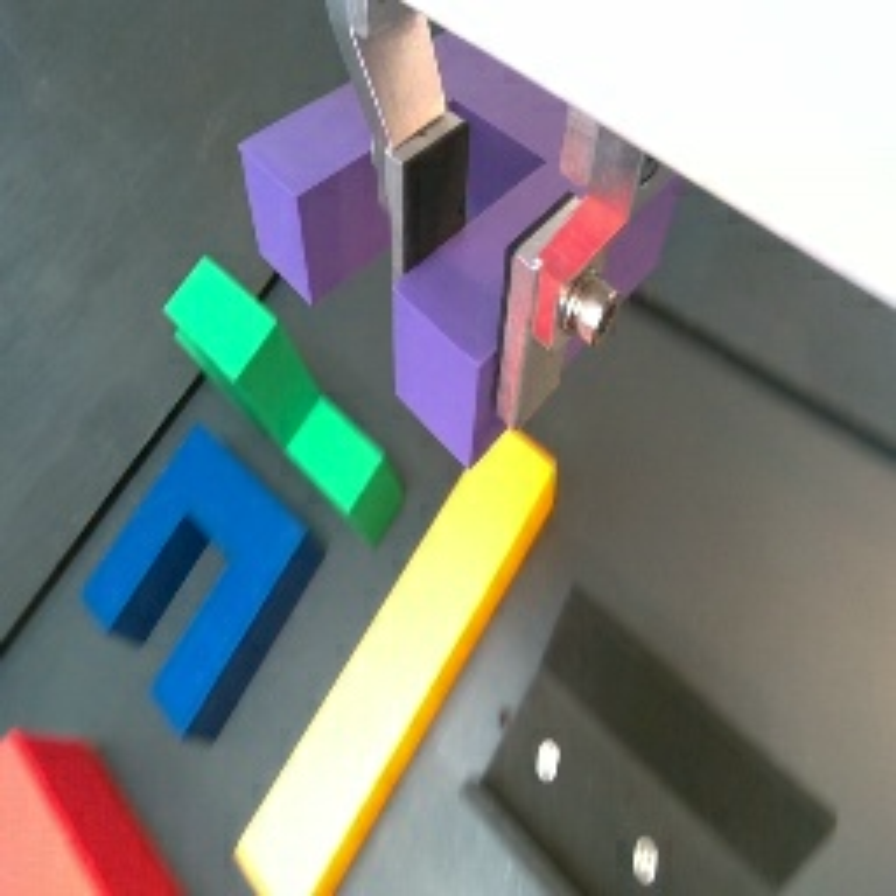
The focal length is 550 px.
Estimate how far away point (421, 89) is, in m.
0.134
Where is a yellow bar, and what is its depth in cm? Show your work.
Location: (341, 775)
Edges: (358, 644), (442, 695)
Apparent size = √((442 - 358)² + (695 - 644)²) = 98 px
True size ≈ 4.5 cm
Depth = focal length × true size / apparent size = 550 × 4.5 / 98 = 25.3 cm
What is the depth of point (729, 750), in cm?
22.6
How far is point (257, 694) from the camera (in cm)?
30.7
